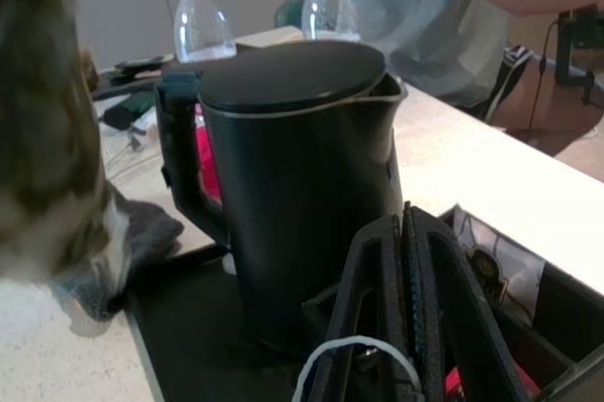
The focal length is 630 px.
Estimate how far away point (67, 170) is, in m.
0.072
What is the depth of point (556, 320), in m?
0.334
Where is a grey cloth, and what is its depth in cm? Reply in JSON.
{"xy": [437, 28], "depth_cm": 113.7}
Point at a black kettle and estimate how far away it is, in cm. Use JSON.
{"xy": [299, 101], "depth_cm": 34.6}
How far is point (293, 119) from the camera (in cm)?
35.0
